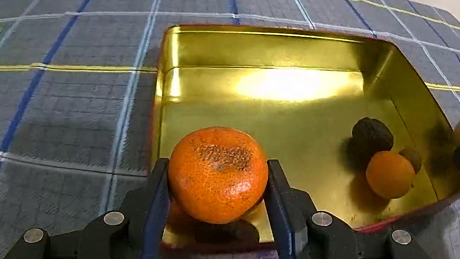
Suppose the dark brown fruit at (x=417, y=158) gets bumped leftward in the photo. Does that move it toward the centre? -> yes
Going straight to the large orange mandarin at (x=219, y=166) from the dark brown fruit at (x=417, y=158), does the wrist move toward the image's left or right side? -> left
